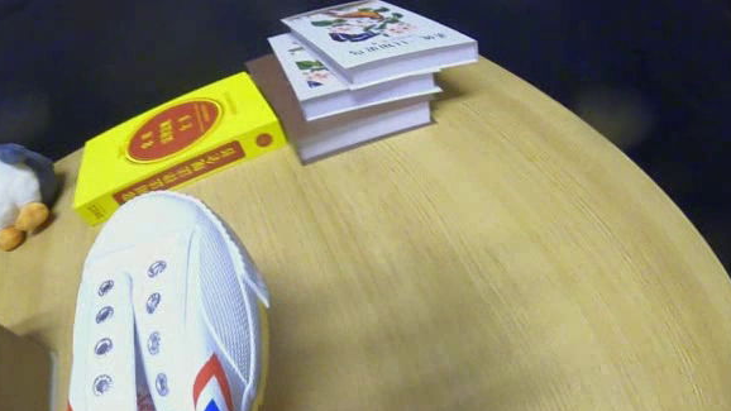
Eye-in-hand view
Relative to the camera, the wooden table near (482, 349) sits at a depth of 25 cm.
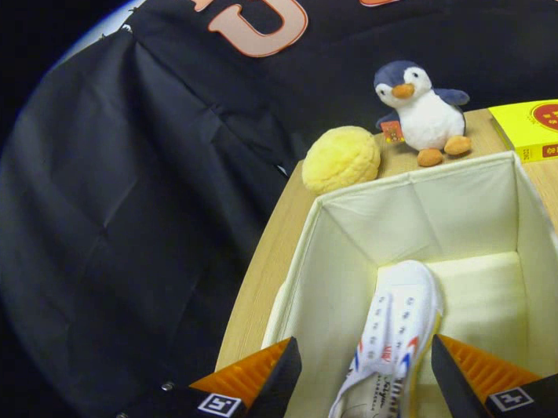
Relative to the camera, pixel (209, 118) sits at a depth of 85 cm.
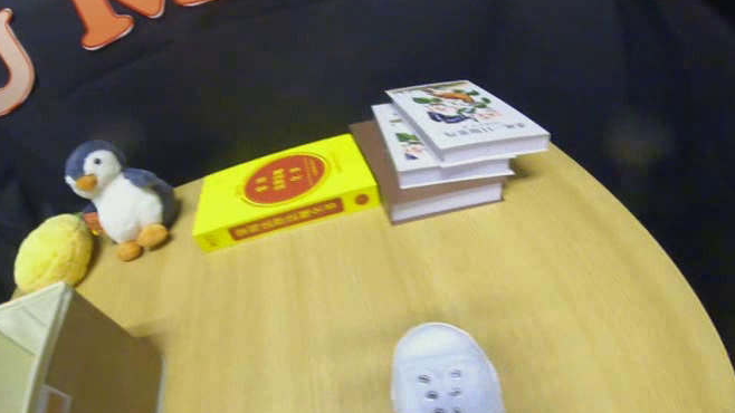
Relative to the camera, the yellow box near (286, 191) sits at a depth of 50 cm.
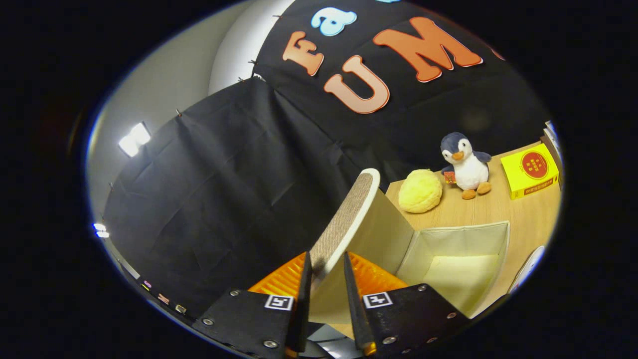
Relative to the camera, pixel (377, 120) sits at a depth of 71 cm.
